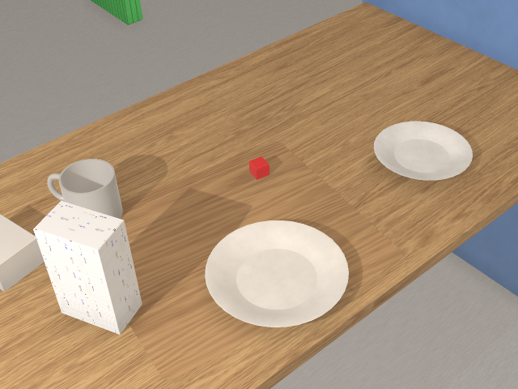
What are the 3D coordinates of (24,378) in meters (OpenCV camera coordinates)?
(-0.316, 0.248, 0.919)

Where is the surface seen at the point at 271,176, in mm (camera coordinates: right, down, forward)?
(23, -33, 1225)

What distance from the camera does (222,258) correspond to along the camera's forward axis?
105.5cm

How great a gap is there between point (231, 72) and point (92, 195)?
0.54m

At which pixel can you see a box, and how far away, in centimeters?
(90, 266), 88.7 centimeters

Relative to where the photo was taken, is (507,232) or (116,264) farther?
(507,232)

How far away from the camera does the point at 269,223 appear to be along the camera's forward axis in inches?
43.39

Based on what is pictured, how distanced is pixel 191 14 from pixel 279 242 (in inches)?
85.15

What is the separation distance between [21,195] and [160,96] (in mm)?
373

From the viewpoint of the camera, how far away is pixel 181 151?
1.29m

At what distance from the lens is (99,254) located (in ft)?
2.83

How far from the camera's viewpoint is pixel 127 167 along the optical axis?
1256 millimetres

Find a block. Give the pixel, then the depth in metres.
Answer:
[259, 168], 1.203 metres

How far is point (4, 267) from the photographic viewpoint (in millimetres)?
1015

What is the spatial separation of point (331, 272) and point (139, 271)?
29.6cm

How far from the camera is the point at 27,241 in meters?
1.04

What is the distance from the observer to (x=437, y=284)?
1.82 metres

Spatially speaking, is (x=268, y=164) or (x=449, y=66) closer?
(x=268, y=164)

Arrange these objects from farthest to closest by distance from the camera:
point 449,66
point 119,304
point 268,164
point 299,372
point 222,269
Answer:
point 299,372 → point 449,66 → point 268,164 → point 222,269 → point 119,304
